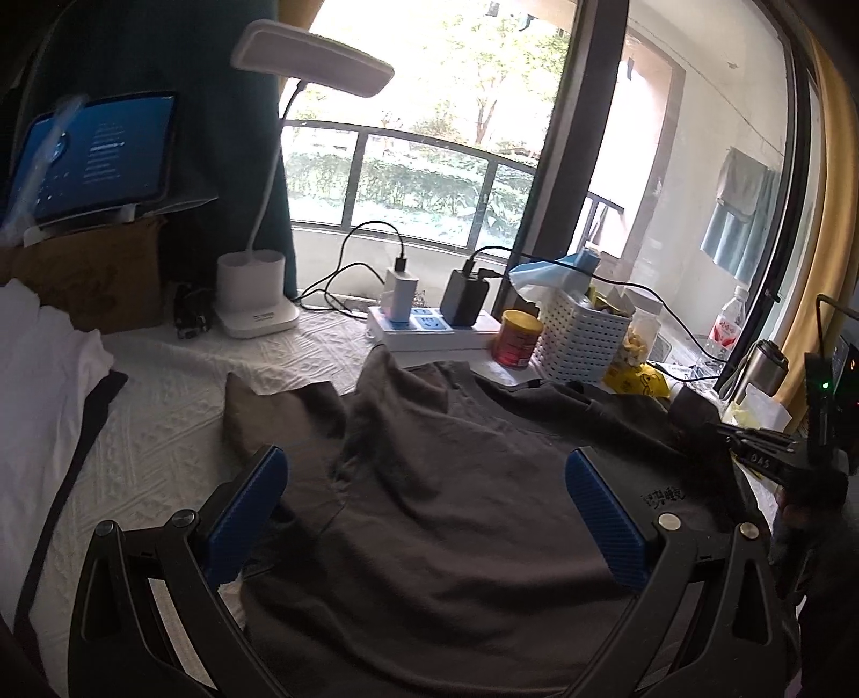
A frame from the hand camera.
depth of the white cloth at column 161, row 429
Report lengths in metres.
0.196 metres
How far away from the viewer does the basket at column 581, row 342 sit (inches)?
14.5 inches
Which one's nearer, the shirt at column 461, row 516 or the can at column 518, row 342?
the shirt
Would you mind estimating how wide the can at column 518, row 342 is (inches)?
1.9 inches
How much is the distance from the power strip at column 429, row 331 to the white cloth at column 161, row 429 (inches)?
12.0 inches
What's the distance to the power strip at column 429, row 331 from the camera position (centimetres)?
39.5 centimetres
